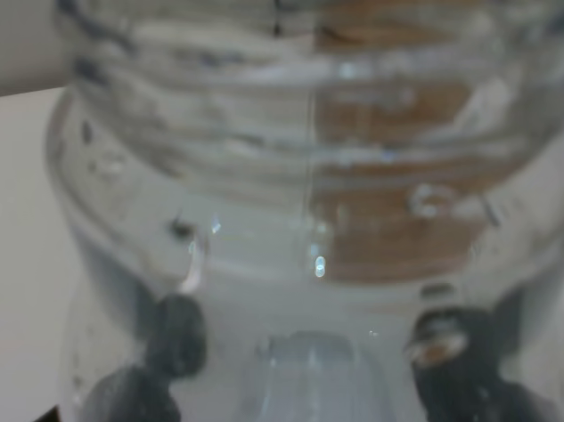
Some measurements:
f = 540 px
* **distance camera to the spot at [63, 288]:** 17 centimeters
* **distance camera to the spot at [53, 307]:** 17 centimeters
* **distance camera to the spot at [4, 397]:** 14 centimeters
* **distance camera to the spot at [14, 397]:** 14 centimeters
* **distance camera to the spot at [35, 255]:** 18 centimeters
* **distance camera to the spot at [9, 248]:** 18 centimeters
